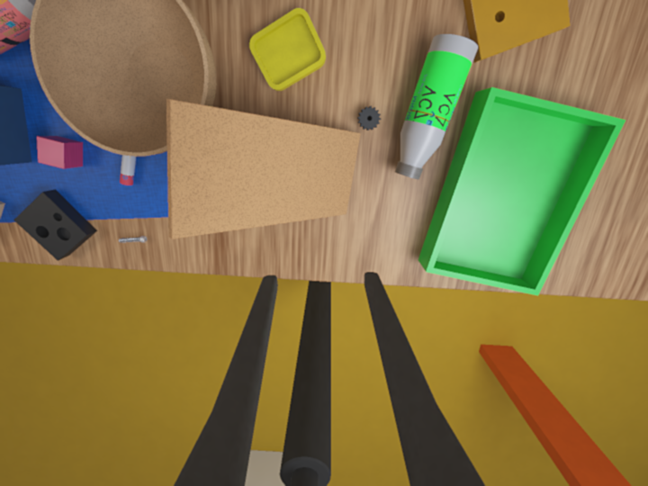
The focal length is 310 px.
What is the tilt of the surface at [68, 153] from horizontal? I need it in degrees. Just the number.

90

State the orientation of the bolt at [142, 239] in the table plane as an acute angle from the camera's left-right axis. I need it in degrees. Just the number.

4

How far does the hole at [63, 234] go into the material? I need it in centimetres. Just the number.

0.7

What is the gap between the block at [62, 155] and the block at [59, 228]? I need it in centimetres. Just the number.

3.9

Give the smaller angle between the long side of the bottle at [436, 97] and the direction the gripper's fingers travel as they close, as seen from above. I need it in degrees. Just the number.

73

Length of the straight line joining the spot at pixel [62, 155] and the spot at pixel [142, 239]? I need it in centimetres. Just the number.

12.8

